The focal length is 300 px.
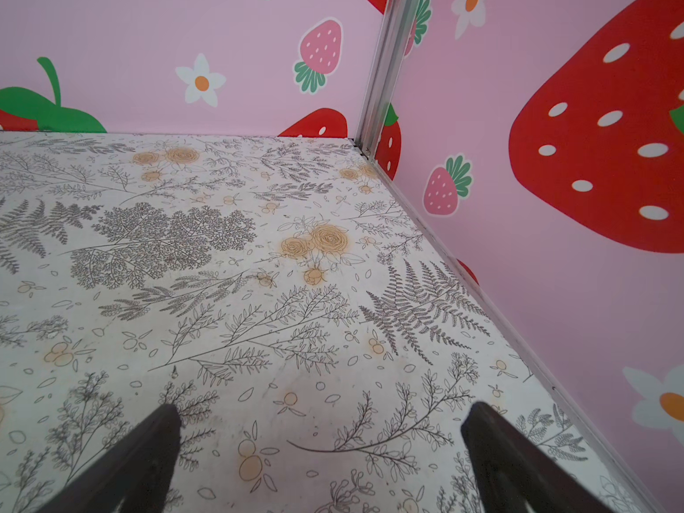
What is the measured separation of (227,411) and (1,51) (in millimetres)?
455

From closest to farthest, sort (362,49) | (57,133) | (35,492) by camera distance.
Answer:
(35,492) → (57,133) → (362,49)

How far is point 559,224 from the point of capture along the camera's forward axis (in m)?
0.291

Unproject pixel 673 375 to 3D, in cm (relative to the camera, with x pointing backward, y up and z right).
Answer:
(-23.4, -8.1, 24.0)

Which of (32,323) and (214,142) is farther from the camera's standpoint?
(214,142)

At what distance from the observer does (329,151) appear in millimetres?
461

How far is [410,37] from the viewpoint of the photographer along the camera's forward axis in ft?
1.443

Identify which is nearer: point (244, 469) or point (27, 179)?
point (244, 469)

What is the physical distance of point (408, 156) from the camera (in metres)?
0.478

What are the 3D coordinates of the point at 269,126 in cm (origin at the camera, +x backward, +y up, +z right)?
(-47.9, 20.1, -12.1)

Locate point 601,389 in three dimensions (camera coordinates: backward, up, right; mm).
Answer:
(-273, -108, 223)

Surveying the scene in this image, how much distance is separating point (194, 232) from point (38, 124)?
29.7cm

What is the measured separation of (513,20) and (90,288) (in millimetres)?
449

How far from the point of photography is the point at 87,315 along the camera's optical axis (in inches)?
7.99

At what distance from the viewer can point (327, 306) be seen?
0.258m

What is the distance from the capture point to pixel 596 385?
10.87 inches

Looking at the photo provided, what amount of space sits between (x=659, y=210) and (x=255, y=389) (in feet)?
1.021

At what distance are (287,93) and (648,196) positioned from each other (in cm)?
43.3

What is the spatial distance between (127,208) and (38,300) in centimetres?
11.0

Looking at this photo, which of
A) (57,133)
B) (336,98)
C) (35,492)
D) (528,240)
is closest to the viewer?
(35,492)

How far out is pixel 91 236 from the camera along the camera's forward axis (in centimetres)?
25.0

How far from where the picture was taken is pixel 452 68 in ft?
1.251

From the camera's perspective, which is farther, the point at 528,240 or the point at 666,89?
the point at 528,240
